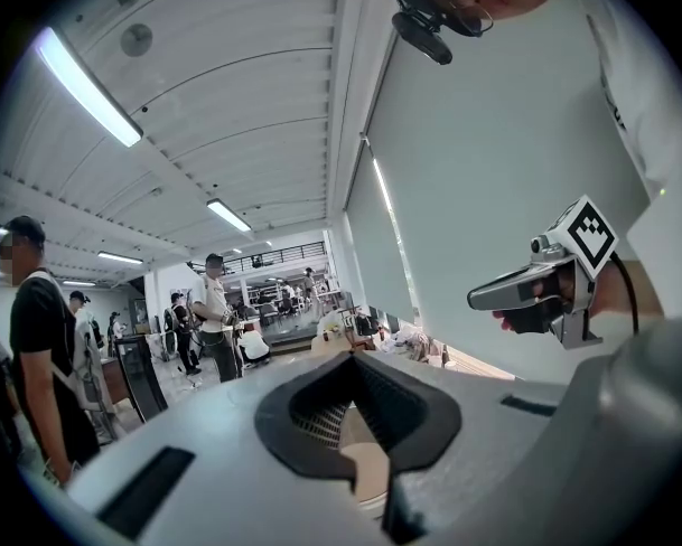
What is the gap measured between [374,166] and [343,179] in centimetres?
86.7

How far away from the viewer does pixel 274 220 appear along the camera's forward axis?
3634 mm

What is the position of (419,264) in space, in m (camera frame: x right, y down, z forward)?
(0.568, -0.059, 1.149)

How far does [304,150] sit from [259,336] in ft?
10.552

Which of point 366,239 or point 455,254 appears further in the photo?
point 366,239

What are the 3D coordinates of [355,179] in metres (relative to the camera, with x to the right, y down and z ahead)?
(0.196, -1.301, 2.143)

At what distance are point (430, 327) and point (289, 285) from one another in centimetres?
446.7

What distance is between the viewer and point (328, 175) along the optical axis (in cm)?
228.1

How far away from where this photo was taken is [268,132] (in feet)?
4.511

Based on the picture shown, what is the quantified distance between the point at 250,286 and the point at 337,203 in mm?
3853

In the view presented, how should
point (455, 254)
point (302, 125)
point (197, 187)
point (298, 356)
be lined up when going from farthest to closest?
1. point (298, 356)
2. point (197, 187)
3. point (302, 125)
4. point (455, 254)

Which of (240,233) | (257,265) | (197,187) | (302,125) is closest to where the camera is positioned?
(302,125)

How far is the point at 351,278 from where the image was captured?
3.093 meters

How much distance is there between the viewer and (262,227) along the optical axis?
3857 millimetres

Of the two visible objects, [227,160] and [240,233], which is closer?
[227,160]

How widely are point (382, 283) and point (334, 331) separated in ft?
3.453

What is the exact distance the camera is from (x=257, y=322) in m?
3.715

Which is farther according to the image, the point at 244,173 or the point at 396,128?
the point at 244,173

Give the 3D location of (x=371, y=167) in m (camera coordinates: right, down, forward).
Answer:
(0.305, -1.088, 1.535)

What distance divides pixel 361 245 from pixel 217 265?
78.02 inches

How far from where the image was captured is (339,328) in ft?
8.565

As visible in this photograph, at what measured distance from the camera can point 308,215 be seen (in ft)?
12.320

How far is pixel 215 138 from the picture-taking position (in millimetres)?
1205
